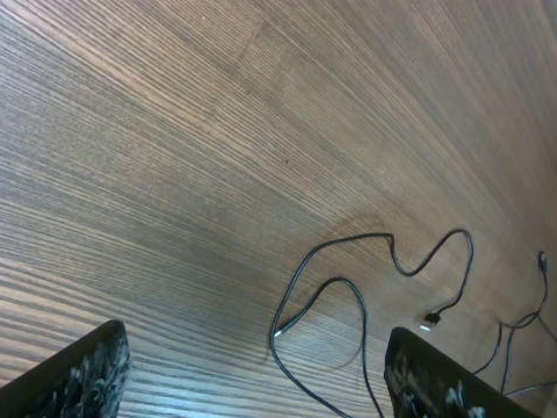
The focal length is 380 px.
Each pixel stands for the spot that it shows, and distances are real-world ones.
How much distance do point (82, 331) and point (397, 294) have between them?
325 millimetres

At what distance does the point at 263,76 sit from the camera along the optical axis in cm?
28.2

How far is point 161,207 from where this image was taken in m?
0.256

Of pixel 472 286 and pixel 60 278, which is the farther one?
pixel 472 286

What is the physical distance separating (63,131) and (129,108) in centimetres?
4.1

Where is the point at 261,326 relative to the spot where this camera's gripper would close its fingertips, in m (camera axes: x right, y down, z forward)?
(-0.010, 0.068, 0.231)

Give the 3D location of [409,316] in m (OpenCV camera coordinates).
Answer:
(0.155, 0.128, 0.453)

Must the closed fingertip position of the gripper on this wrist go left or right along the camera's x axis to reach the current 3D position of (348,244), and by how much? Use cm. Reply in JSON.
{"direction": "right", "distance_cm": 7.3}

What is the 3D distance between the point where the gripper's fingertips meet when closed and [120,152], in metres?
0.182

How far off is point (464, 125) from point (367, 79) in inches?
6.71

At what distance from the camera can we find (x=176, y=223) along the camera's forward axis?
26.4 cm

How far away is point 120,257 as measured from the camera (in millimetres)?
246

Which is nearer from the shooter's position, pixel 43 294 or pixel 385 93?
pixel 43 294

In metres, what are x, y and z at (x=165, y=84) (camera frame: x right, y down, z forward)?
(-0.074, -0.081, 0.242)

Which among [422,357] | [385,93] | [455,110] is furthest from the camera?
[455,110]

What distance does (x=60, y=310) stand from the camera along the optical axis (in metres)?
0.231

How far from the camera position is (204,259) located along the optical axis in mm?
282

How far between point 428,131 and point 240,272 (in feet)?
0.833

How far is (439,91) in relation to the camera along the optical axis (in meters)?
0.403

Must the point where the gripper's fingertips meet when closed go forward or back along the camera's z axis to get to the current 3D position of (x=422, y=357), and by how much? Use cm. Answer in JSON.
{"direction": "back", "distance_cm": 1.8}

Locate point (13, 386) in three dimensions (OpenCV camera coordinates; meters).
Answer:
(-0.043, 0.029, 0.059)

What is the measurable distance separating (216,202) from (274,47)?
0.125 m

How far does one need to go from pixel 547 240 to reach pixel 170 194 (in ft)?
2.140

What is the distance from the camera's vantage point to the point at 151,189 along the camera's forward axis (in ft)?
0.818

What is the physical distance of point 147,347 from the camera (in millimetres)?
269

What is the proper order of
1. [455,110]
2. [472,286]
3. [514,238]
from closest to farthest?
[455,110] → [472,286] → [514,238]

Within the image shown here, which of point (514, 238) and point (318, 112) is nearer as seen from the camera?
point (318, 112)
